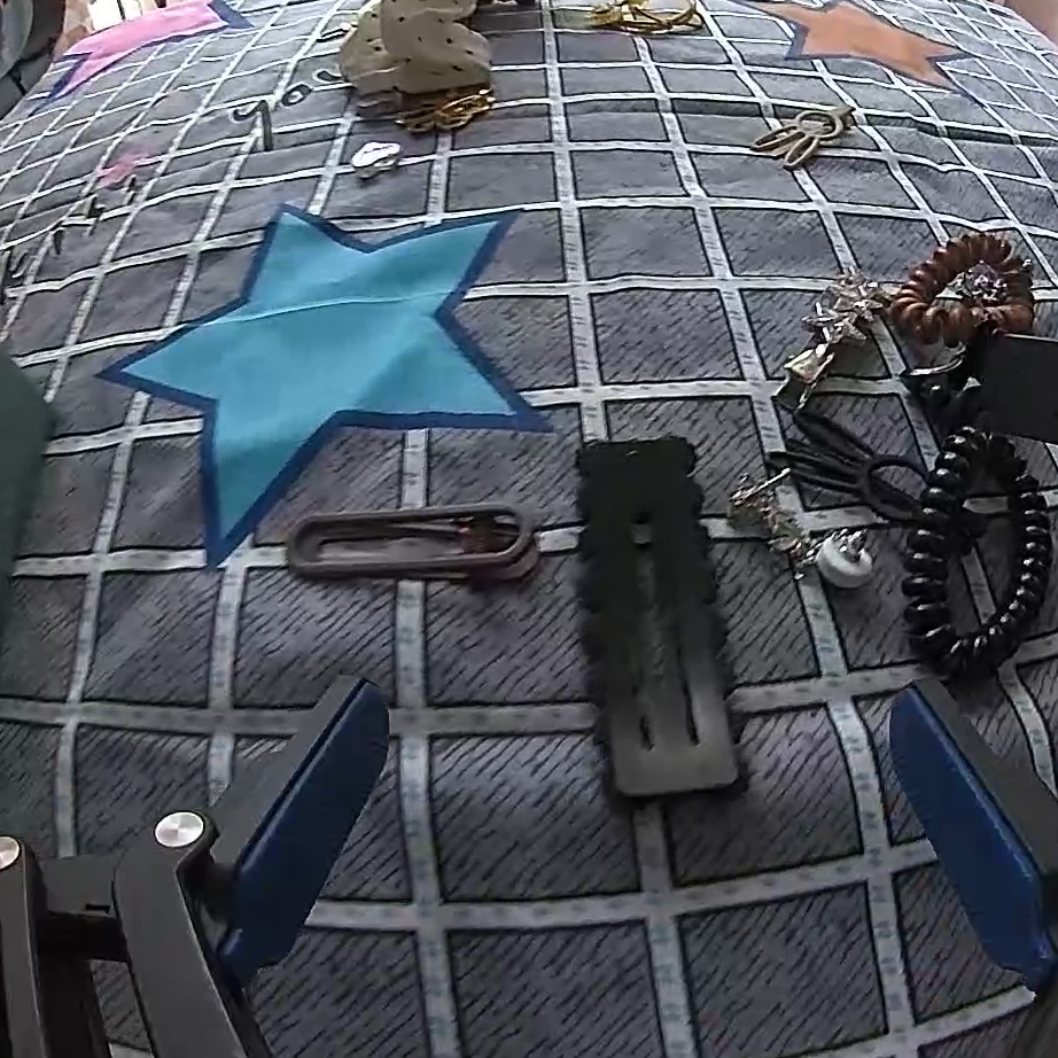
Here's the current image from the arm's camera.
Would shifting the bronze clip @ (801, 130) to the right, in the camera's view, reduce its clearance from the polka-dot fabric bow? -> No.
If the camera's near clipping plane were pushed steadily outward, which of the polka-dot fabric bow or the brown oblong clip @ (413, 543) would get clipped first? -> The brown oblong clip.
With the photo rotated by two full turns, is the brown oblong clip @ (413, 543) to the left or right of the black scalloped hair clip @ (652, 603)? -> Left.
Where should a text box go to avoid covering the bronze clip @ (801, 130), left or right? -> Left.
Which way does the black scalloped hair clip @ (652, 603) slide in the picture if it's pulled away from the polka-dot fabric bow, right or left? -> Right.
